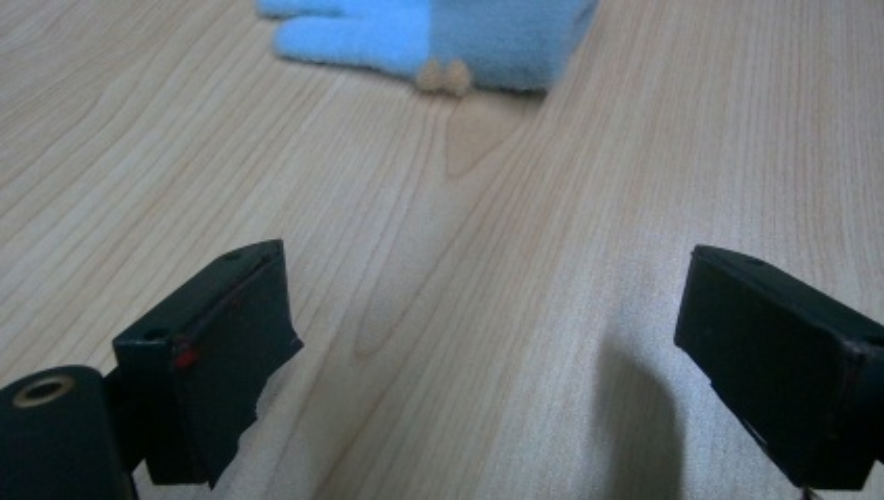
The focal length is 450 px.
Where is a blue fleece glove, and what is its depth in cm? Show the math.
Pixel: (453, 44)
Opposite edges: (276, 46), (574, 46)
Apparent span = 574 − 276 = 298 px
True span ≈ 10.5 cm
Depth = focal length × true span ÷ apparent span = 450 × 10.5 ÷ 298 = 15.9 cm
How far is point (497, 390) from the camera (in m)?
0.103
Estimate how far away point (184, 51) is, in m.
0.170
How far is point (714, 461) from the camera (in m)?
0.094
